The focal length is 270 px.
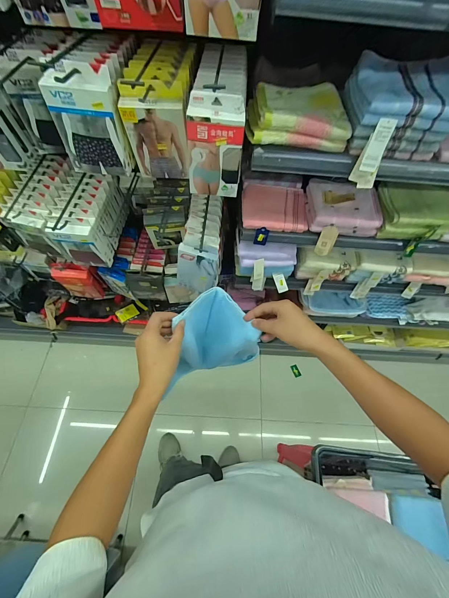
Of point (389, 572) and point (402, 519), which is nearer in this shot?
point (389, 572)

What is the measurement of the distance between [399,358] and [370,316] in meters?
0.60

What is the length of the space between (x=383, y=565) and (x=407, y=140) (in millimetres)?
680

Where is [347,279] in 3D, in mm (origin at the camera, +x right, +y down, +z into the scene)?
(470, -75, 1011)

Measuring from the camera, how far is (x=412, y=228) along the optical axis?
761 millimetres

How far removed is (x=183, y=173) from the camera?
695 mm

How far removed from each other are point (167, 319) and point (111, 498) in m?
0.26

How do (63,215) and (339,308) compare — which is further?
(339,308)

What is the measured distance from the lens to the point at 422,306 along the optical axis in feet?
4.13

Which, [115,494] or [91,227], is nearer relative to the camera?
[115,494]

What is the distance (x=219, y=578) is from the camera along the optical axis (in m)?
0.27

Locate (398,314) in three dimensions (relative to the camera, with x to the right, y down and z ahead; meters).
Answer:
(0.850, 0.077, 1.302)

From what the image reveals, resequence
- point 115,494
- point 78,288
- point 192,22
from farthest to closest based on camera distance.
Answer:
1. point 78,288
2. point 192,22
3. point 115,494

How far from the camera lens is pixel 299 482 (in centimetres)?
42.5

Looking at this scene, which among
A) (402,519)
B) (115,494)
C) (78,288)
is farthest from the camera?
(78,288)

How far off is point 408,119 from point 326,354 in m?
0.48

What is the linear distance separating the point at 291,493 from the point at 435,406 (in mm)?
1987

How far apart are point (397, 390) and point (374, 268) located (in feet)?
2.15

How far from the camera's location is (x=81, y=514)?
0.32 meters

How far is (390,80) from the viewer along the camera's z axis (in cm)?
51.5

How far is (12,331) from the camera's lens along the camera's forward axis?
1.55 meters

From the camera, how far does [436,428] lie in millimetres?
340

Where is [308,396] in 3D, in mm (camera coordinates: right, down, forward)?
(508, 589, 1602)
